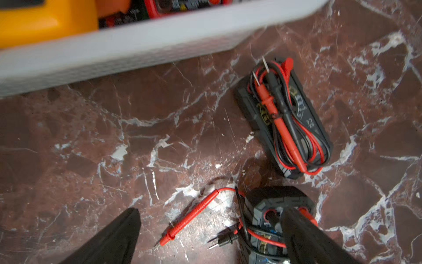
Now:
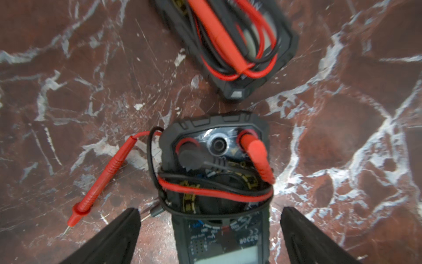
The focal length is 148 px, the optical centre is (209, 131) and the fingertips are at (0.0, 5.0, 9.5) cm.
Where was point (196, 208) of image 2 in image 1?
[265, 249]
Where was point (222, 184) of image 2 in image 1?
[282, 237]
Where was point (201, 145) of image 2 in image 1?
[277, 213]
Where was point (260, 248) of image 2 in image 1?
out of view
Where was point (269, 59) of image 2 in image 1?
[318, 165]
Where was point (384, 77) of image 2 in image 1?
[382, 168]
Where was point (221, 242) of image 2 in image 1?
out of view
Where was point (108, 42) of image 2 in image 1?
[205, 121]
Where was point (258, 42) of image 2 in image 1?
[311, 151]
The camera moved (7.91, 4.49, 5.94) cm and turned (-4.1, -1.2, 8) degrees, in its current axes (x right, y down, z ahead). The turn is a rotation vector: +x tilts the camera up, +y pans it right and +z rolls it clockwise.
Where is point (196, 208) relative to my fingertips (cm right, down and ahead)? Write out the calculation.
In image 1: (265, 249)
Lens distortion: small
Corrected for the turn = (265, 249) rotated by (4.1, 1.2, -8) degrees = (280, 225)
Parallax in x = 280 - 196 = 84 px
Pixels from centre = 280 - 209 = 71 px
Depth = (focal length * move right - pixels from centre * move ahead) / parallax = (148 * 7.91 - 71 * 5.94) / 84 = (1170.68 - 421.74) / 84 = 748.94 / 84 = 8.9 cm
Right of the camera ≈ -0.8 cm
Down from the camera ≈ 4.3 cm
Offset = (right, down, depth) - fingertips = (-0.8, 4.3, 8.9) - (0.0, 5.0, 9.5) = (-0.8, -0.7, -0.6) cm
Between the fingers? yes
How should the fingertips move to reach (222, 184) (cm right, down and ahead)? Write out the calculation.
In image 1: (282, 237)
Lens distortion: small
Corrected for the turn = (282, 237) rotated by (4.1, 1.2, -8) degrees = (295, 212)
Parallax in x = 295 - 222 = 73 px
Pixels from centre = 295 - 209 = 86 px
Depth = (focal length * move right - pixels from centre * move ahead) / parallax = (148 * 7.91 - 86 * 5.94) / 73 = (1170.68 - 510.84) / 73 = 659.84 / 73 = 9.0 cm
Right of the camera ≈ 0.8 cm
Down from the camera ≈ 3.0 cm
Offset = (right, down, depth) - fingertips = (0.8, 3.0, 9.0) - (0.0, 5.0, 9.5) = (0.8, -2.0, -0.5) cm
Between the fingers? no
